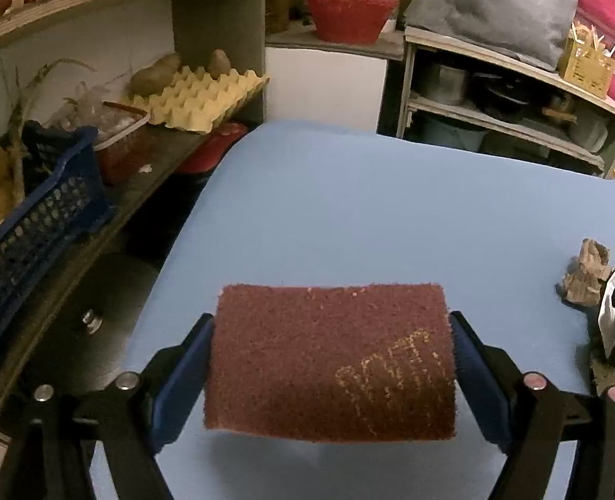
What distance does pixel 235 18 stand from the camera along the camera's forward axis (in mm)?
605

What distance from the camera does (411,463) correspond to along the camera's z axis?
5.73 inches

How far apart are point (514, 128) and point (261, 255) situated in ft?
2.910

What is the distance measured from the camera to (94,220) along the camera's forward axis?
0.366 metres

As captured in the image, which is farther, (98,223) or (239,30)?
(239,30)

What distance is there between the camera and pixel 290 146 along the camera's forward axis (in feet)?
1.148

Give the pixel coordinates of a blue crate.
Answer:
(7,243)

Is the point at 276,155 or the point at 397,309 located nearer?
the point at 397,309

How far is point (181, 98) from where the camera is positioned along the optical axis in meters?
0.587

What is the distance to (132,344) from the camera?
0.195 metres

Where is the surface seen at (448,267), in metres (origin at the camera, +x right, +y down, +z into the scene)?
(0.110, 0.015, 0.238)

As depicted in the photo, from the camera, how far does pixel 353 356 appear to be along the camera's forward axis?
0.095 meters

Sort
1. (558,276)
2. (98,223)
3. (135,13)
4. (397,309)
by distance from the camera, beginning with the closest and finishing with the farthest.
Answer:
(397,309)
(558,276)
(98,223)
(135,13)

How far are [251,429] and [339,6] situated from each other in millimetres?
803

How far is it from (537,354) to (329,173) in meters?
0.250

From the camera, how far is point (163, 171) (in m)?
0.476

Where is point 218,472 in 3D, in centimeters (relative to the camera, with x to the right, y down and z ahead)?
(-5.1, 12.3, 14.3)

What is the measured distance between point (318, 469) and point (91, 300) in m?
0.533
